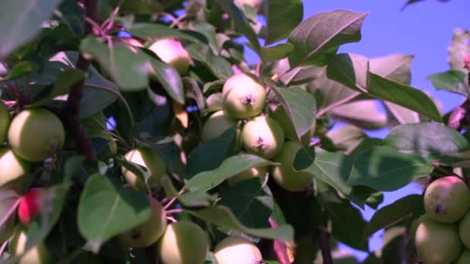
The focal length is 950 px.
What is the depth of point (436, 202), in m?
0.76
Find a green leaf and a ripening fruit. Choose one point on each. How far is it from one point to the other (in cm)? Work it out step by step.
Green leaf: pixel (235, 225), depth ~ 64.1 cm
Ripening fruit: pixel (35, 134), depth ~ 67.5 cm
Gap in the image plane ~ 15.4 cm
Depth gap = 67.5 - 64.1 = 3.4 cm
Total distance = sqrt(gap in the image plane**2 + depth gap**2) = sqrt(15.4**2 + 3.4**2) = 15.8 cm
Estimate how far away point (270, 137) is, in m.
0.83
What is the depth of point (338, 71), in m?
0.87
